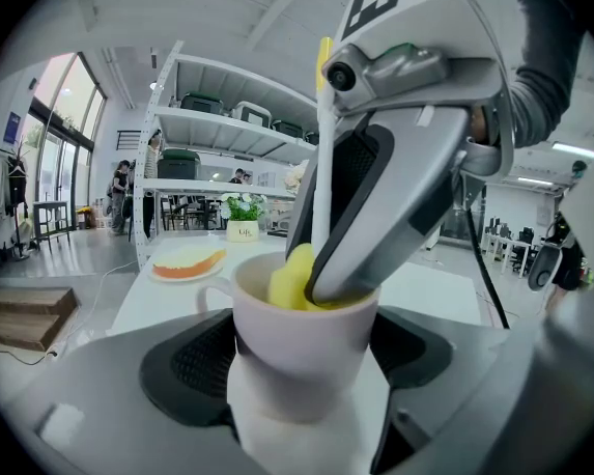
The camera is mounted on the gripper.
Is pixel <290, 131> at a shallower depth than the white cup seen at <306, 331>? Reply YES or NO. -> NO.
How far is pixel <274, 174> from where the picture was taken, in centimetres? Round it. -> The camera is 492 cm from pixel <274, 174>.
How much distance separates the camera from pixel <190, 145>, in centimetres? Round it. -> Depth: 111 cm.
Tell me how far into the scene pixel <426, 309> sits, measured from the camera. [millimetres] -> 175 mm, roughly.
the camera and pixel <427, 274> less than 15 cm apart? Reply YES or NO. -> NO.
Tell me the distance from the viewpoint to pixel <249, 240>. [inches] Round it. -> Its depth is about 22 in.
